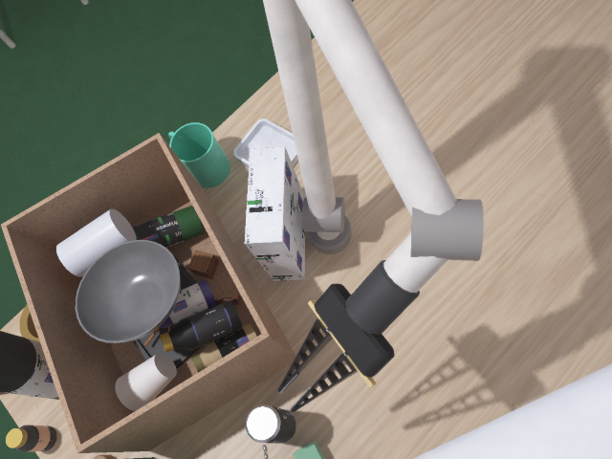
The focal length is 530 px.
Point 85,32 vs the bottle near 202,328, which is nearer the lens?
The bottle near 202,328
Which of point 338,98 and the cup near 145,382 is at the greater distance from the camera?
Point 338,98
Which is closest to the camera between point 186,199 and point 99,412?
Point 99,412
